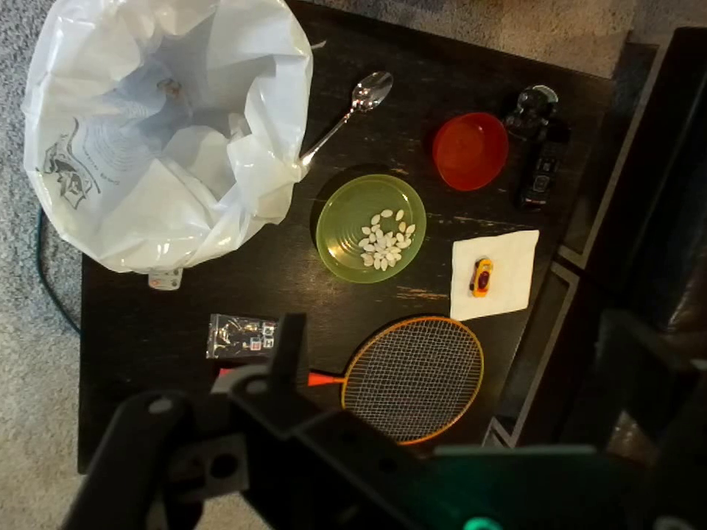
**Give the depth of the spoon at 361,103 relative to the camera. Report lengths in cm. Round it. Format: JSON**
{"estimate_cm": 79}

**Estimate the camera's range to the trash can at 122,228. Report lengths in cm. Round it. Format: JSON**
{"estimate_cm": 47}

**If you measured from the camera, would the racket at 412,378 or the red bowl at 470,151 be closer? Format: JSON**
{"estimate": "red bowl"}

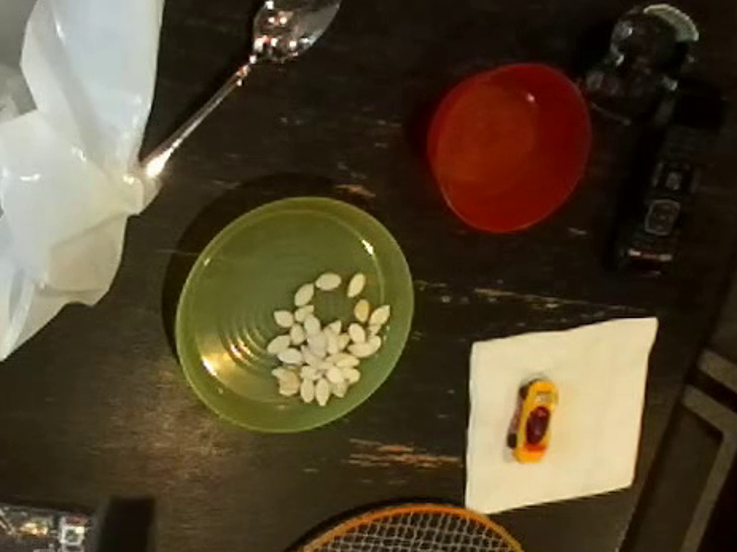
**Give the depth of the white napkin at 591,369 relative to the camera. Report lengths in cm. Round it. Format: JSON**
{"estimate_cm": 101}

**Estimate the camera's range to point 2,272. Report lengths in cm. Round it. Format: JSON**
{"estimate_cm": 47}

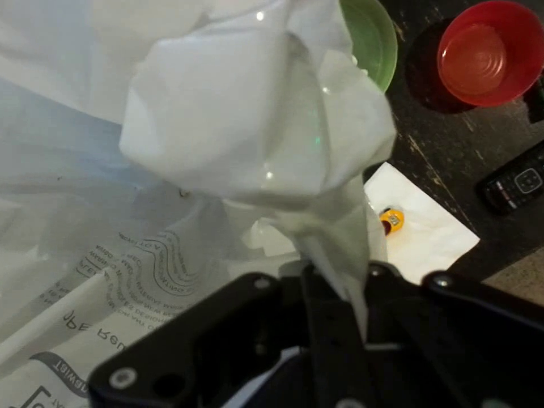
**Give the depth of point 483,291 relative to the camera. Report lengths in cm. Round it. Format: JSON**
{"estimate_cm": 12}

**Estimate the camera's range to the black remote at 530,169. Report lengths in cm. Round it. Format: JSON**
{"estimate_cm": 55}

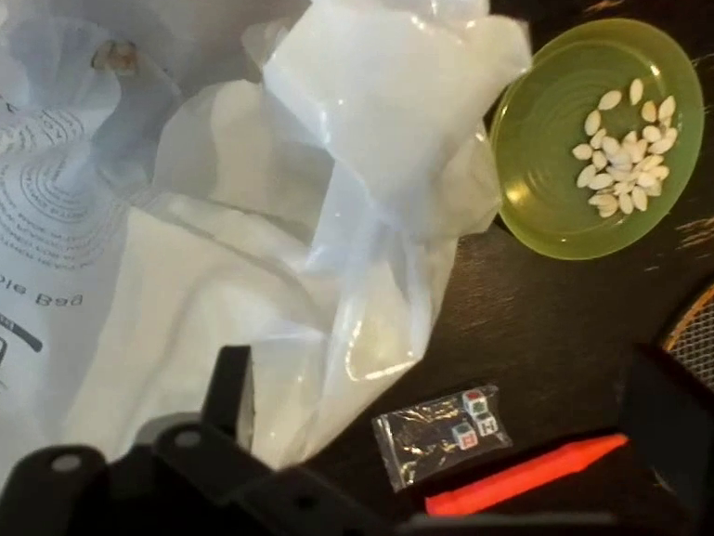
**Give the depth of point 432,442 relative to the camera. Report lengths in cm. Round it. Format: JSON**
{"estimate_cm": 61}

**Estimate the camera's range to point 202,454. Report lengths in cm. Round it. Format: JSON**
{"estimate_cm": 11}

